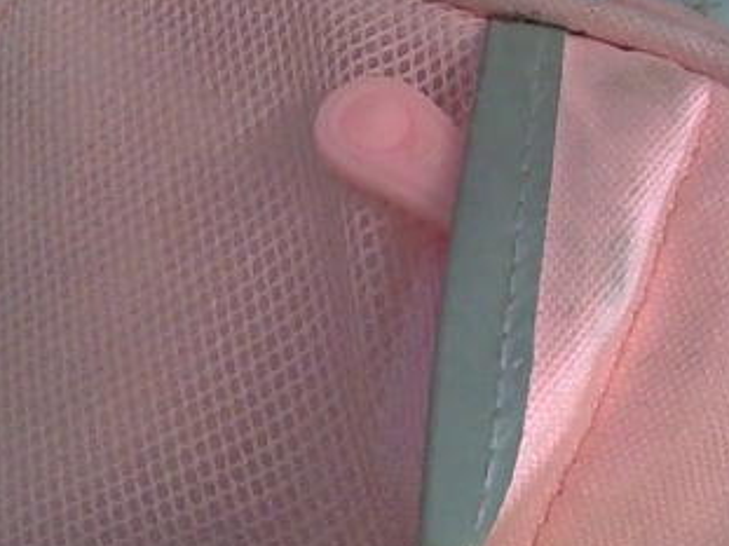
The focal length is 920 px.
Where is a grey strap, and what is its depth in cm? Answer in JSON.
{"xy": [495, 303], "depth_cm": 10.4}
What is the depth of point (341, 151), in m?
0.12
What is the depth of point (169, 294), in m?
0.12
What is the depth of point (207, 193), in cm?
12.8
